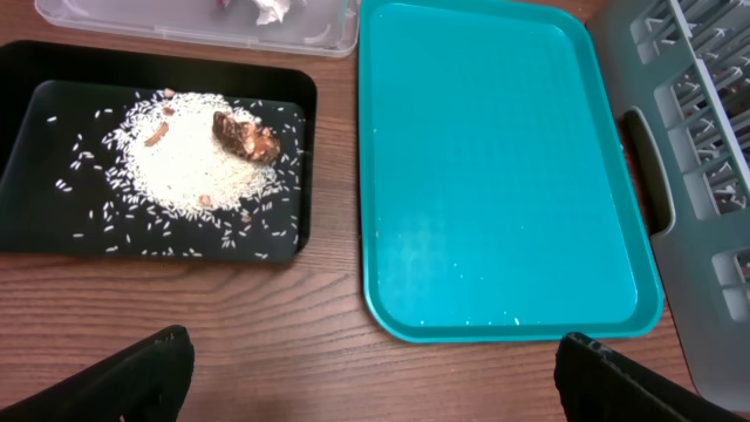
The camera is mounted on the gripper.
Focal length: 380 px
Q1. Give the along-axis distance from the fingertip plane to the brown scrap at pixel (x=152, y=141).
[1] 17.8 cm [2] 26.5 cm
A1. [2] 26.5 cm

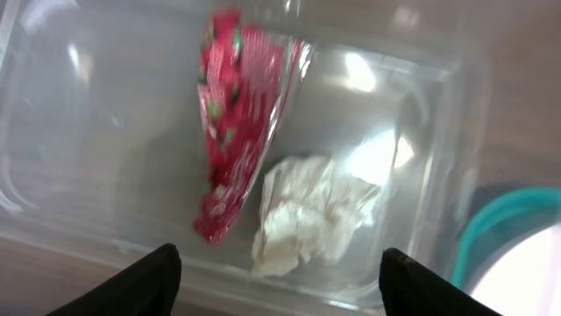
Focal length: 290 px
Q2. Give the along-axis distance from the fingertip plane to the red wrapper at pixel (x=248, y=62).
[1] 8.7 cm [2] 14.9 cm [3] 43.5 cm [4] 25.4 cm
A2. [1] 8.7 cm

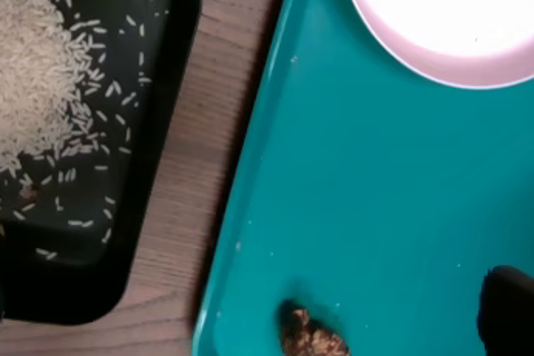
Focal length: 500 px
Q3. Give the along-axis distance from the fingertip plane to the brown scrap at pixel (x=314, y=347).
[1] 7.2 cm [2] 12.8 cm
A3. [2] 12.8 cm

